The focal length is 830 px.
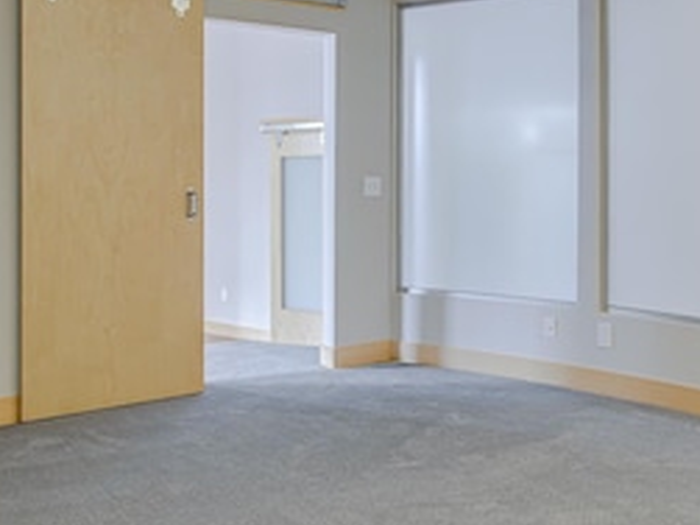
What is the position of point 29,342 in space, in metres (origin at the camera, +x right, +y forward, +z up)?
(-1.52, 4.20, -0.36)

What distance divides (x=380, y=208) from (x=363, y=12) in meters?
1.26

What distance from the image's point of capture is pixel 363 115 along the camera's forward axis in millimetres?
5293

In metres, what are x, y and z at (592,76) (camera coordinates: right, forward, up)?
(1.34, 4.43, 1.03)

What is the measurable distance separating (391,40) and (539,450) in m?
2.90

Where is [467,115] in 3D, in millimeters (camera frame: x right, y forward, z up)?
(741, 5102, 924)

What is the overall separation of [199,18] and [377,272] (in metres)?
1.94

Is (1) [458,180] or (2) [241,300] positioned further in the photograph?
(2) [241,300]

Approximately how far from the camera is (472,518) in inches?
116

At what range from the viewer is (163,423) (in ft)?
13.7

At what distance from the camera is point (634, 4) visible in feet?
14.0

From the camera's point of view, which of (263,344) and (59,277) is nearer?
(59,277)

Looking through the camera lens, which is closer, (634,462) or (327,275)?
(634,462)

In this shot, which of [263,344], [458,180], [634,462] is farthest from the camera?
[263,344]

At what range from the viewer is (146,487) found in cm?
331

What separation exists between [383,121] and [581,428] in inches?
94.5

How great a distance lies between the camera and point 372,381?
16.2 ft

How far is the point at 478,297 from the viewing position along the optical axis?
5113mm

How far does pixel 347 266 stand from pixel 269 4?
5.50 feet

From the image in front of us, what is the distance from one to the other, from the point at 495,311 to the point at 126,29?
8.58ft

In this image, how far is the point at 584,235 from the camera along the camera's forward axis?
456cm

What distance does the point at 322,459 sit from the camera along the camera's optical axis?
11.8ft

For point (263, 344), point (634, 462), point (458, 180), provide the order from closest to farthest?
point (634, 462), point (458, 180), point (263, 344)
